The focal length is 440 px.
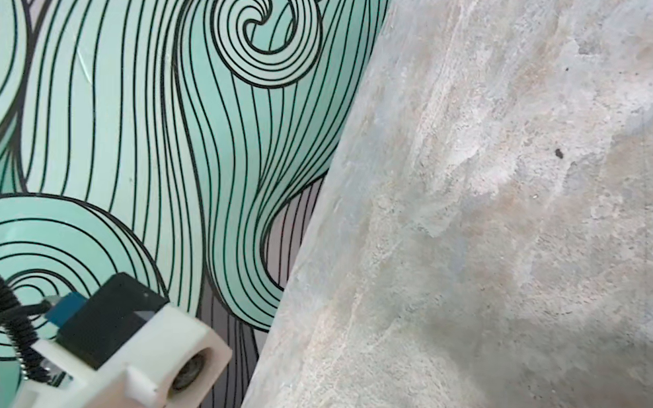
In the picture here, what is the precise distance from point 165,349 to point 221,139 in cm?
32.6

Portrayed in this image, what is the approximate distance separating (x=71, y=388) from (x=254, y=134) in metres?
0.344

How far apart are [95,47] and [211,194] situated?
0.140 metres

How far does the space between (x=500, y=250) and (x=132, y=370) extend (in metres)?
0.165

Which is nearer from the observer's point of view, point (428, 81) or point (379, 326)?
point (379, 326)

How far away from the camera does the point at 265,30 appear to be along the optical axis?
47.1 cm

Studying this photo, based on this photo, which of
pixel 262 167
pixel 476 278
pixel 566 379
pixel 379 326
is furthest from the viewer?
pixel 262 167

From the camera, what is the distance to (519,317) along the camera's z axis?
0.632 ft

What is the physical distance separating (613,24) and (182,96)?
0.366 m

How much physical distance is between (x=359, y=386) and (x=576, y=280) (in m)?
0.159

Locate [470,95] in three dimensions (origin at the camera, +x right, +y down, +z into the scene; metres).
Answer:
(0.095, -0.066, 0.286)

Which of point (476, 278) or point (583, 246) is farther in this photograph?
point (476, 278)

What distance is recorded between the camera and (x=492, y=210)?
232 mm

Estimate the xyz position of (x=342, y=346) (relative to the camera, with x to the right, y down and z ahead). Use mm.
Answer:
(13, 95, 315)

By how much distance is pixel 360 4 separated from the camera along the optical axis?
49.8 centimetres

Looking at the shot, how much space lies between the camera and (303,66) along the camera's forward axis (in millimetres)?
489

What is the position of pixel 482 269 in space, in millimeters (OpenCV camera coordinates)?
(83, 32, 224)

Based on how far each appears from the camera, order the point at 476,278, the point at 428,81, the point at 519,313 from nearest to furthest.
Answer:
1. the point at 519,313
2. the point at 476,278
3. the point at 428,81

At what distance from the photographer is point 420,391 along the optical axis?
0.760 ft

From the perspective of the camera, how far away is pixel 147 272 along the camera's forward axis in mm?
472

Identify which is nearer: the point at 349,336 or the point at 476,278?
the point at 476,278

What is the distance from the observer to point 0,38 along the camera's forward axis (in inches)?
16.17

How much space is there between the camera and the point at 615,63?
196 mm
